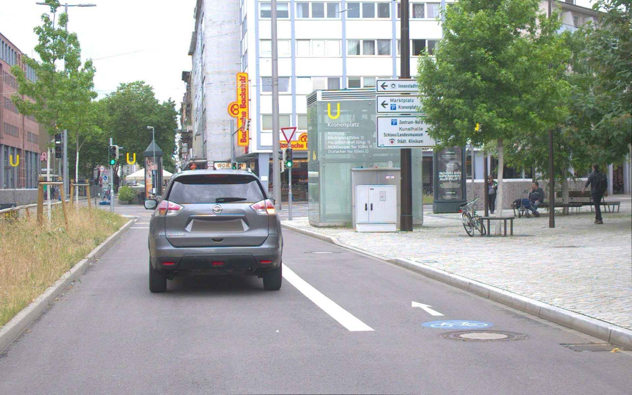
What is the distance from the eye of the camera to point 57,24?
2698 cm

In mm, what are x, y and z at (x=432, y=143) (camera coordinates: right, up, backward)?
(3453, 1468, -32996)

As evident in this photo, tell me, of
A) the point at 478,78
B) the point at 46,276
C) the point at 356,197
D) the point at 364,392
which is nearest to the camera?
the point at 364,392

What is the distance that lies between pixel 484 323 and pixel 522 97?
17.7 meters

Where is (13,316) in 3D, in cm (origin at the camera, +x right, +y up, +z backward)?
(-308, -125, -1156)

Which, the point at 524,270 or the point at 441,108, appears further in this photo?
the point at 441,108

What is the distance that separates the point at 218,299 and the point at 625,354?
6319 mm

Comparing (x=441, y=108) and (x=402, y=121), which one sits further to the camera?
(x=402, y=121)

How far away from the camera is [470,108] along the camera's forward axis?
2842cm

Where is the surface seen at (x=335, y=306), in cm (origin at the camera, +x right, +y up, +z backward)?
(27, -140, -1405)

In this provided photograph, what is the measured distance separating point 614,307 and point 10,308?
21.9 ft

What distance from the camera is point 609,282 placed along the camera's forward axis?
15901 millimetres

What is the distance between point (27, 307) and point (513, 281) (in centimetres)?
707

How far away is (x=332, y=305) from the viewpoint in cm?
1429

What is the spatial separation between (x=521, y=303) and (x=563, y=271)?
488 centimetres

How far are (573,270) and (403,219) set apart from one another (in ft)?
47.1

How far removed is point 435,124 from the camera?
108 ft

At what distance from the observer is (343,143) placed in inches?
1418

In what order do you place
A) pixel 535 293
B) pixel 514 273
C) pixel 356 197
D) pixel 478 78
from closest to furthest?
1. pixel 535 293
2. pixel 514 273
3. pixel 478 78
4. pixel 356 197

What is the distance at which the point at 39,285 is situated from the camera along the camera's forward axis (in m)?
14.7

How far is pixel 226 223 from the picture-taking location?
46.8 ft

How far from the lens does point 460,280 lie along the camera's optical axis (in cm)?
1644

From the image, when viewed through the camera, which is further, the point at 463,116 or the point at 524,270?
the point at 463,116
